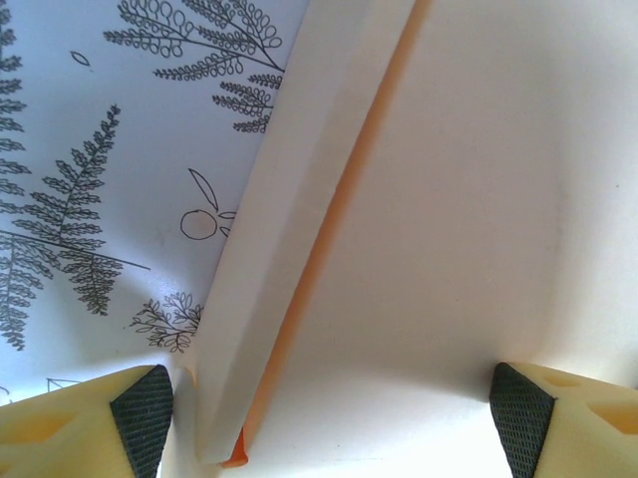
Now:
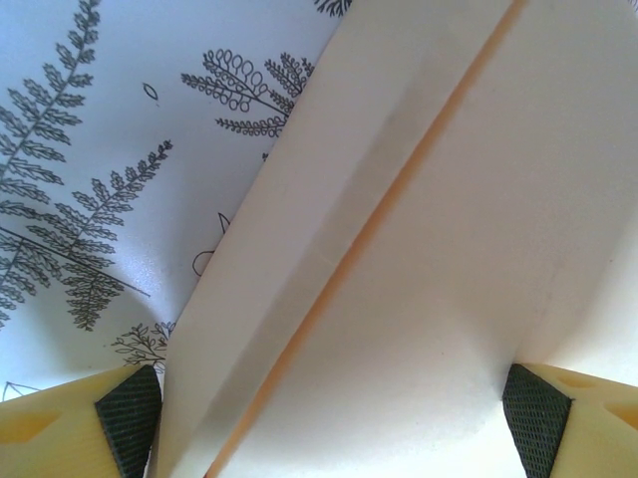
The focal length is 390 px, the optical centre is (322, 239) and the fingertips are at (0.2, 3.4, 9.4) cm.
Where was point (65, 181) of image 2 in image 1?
[31, 169]
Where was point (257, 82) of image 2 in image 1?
[181, 21]
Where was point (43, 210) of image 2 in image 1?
[21, 202]
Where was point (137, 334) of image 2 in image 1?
[150, 310]
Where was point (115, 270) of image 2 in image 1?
[108, 249]
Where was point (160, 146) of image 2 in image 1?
[109, 113]
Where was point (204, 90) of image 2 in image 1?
[131, 43]
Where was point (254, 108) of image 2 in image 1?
[187, 50]
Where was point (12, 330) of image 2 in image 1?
[33, 327]
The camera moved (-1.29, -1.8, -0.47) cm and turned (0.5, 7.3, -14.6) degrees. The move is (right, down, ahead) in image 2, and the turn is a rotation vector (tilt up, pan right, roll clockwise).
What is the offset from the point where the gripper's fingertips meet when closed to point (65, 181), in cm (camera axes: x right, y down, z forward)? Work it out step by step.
Match in image 1: (31, 169)
Lens distortion: small
Without the rotation = (31, 169) rotated by (-0.5, -7.3, 14.6) degrees = (-22, 80)
Shift in y = 80 - 181 = -101 px
Pixels from centre = 80 - 239 = -159 px
Depth = (focal length · move down - pixels from centre · move ahead) / shift = (390 · (-1.8) - (-159) · (-0.47)) / (-101) = (-702 - 74.73) / (-101) = -776.73 / (-101) = 7.7 cm
Right of the camera = (x - centre x) · depth / focal length = (65 - 322) · 7.7 / 390 = -5.1 cm
Down from the camera = (y - centre y) · depth / focal length = (181 - 239) · 7.7 / 390 = -1.1 cm
Offset = (right, down, depth) - fingertips = (-5.1, -1.1, 7.7) - (0.2, 3.4, 9.4) = (-5.3, -4.5, -1.7) cm
Would closing now pinch that exact spot? no
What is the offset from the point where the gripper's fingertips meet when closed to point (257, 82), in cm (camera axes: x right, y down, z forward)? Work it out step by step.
Match in image 1: (181, 21)
Lens distortion: small
Without the rotation = (181, 21) rotated by (-0.5, -7.3, 14.6) degrees = (187, -21)
Shift in y = -21 - 82 = -103 px
Pixels from centre = -21 - 239 = -260 px
Depth = (focal length · move down - pixels from centre · move ahead) / shift = (390 · (-1.8) - (-260) · (-0.47)) / (-103) = (-702 - 122.2) / (-103) = -824.2 / (-103) = 8.0 cm
Right of the camera = (x - centre x) · depth / focal length = (257 - 322) · 8.0 / 390 = -1.3 cm
Down from the camera = (y - centre y) · depth / focal length = (82 - 239) · 8.0 / 390 = -3.2 cm
Offset = (right, down, depth) - fingertips = (-1.3, -3.2, 8.0) - (0.2, 3.4, 9.4) = (-1.5, -6.6, -1.4) cm
Would closing now pinch that exact spot? no
